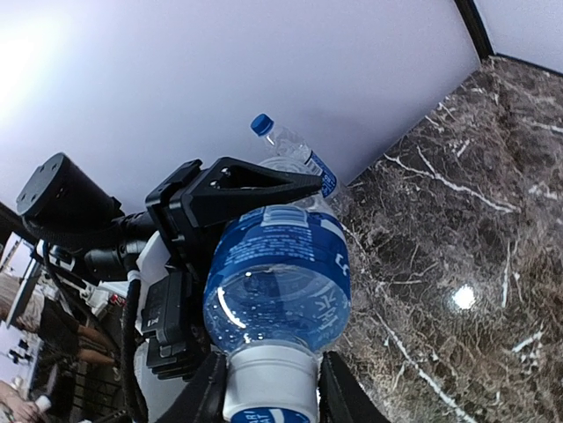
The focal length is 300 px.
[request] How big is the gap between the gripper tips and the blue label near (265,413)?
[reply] 20 millimetres
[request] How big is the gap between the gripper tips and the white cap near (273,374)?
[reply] 12 millimetres
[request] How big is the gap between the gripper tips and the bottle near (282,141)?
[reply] 382 millimetres
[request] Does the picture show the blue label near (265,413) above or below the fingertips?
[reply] below
